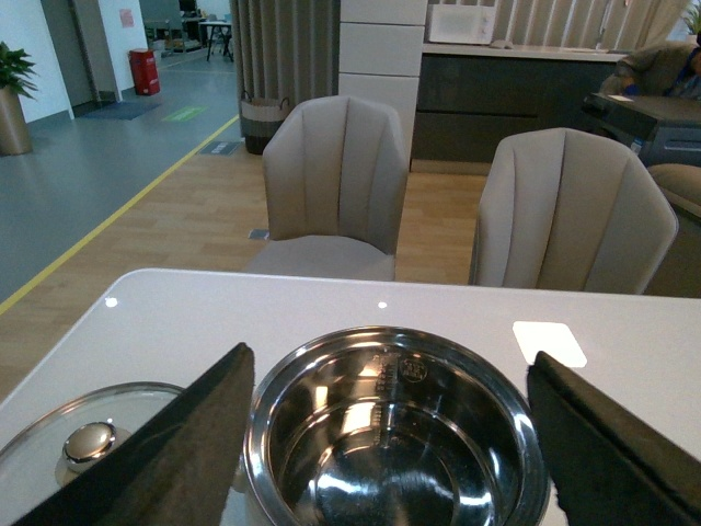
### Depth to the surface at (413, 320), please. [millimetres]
711 mm.

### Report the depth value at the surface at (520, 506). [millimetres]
305 mm.

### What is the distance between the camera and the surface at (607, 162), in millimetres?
1095 mm.

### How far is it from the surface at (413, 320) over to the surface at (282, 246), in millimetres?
885 mm.

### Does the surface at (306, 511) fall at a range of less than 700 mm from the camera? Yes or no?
Yes.

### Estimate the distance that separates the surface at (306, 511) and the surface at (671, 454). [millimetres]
387 mm.

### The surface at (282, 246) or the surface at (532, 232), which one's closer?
The surface at (532, 232).

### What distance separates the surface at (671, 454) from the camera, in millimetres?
69 mm.

